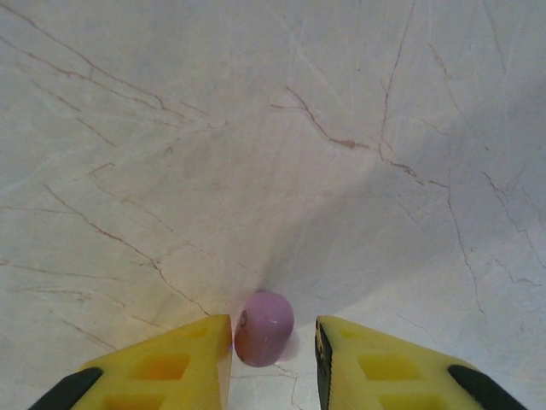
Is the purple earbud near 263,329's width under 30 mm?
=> Yes
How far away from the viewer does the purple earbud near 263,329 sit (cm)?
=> ~9.0 cm
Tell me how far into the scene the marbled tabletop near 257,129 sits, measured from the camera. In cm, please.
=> ~7.4 cm
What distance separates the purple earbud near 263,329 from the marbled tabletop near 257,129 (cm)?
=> ~5.2 cm
